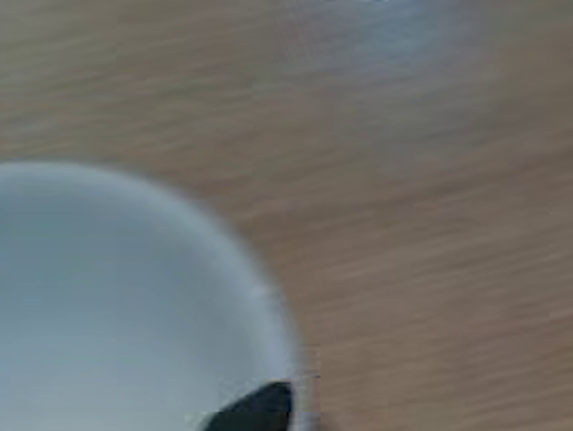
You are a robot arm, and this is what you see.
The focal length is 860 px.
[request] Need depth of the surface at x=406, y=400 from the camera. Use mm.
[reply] Approximately 163 mm
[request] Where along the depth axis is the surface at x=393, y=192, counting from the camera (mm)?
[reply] Approximately 203 mm
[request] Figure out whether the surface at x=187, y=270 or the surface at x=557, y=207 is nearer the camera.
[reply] The surface at x=187, y=270
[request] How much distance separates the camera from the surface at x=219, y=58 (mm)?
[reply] Approximately 259 mm
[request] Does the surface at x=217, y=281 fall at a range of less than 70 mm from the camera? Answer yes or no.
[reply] No
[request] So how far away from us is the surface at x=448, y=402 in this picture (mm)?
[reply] Approximately 161 mm
